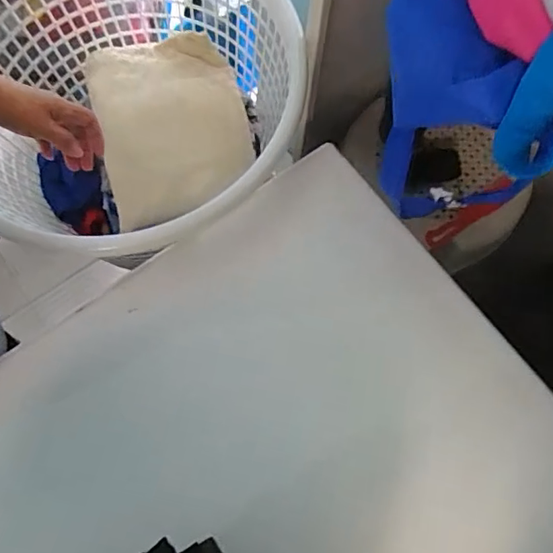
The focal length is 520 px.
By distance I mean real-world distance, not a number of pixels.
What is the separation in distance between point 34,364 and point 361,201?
0.415 meters

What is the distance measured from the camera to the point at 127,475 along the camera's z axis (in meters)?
0.569

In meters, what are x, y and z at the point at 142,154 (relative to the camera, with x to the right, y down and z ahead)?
(-0.188, -0.171, 0.726)

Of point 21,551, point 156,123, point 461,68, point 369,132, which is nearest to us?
point 461,68

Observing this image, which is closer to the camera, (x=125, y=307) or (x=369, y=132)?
(x=125, y=307)

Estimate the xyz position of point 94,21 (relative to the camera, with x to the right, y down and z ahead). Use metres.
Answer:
(-0.275, -0.386, 0.783)

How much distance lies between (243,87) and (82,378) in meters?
0.509

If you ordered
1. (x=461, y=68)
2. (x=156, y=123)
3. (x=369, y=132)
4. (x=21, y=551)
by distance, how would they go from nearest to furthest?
(x=461, y=68)
(x=21, y=551)
(x=156, y=123)
(x=369, y=132)

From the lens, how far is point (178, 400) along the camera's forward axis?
59.1 centimetres

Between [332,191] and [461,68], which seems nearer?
[461,68]

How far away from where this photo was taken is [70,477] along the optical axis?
1.837ft

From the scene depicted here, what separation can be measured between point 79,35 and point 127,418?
0.583m

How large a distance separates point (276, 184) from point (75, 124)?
22.9 centimetres

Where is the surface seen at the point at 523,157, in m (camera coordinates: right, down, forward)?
(0.203, -0.098, 0.425)

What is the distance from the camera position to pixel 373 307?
23.00 inches

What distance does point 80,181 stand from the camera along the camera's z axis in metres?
0.775

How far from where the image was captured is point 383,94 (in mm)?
869

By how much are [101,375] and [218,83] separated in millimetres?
474

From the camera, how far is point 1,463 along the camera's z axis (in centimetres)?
55.2

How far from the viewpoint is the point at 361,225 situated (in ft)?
1.984

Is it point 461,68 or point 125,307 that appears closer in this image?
point 461,68

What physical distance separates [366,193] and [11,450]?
490mm

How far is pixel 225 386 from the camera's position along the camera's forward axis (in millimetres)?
591
